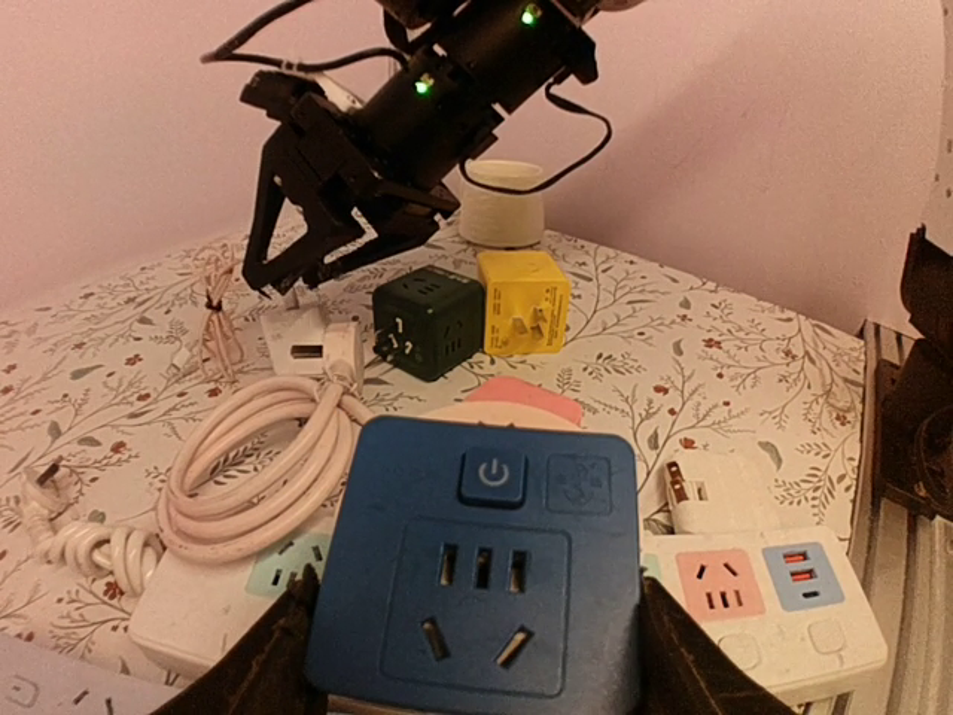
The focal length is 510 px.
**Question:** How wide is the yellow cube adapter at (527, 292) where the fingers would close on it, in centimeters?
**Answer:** Around 5.8 centimetres across.

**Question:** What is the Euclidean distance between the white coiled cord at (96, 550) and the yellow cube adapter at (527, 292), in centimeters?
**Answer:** approx 29.8 centimetres

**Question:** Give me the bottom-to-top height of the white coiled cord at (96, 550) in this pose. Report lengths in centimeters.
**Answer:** It stands 3.3 centimetres high.

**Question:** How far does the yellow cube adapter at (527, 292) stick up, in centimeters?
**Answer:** Its top is 6.0 centimetres up.

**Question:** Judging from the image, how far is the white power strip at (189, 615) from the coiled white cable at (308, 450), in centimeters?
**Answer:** Just about 8.2 centimetres.

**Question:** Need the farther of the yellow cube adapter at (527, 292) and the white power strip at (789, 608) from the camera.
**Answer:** Probably the yellow cube adapter.

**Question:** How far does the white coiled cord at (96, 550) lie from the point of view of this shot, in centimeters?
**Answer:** The white coiled cord at (96, 550) sits about 17.2 centimetres away.

